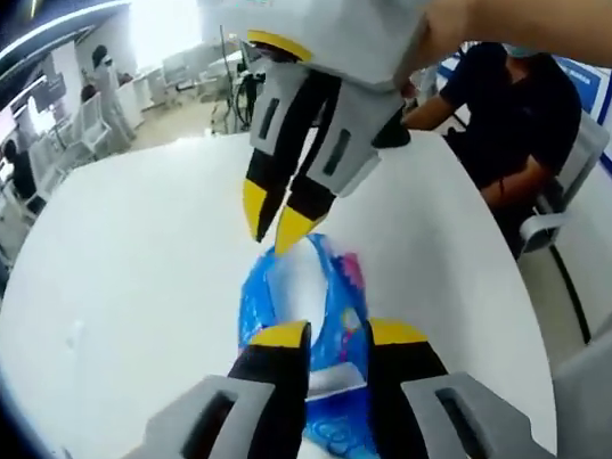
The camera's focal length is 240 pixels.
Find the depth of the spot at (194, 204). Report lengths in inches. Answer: approximately 13.1 inches
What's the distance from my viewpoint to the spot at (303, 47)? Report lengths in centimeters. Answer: approximately 6.2 centimeters
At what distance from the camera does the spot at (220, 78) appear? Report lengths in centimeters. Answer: approximately 172.8 centimeters
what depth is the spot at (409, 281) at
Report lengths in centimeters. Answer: approximately 22.5 centimeters
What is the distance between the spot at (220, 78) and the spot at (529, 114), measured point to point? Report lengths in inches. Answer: approximately 86.0 inches
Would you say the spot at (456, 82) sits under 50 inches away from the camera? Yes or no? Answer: yes
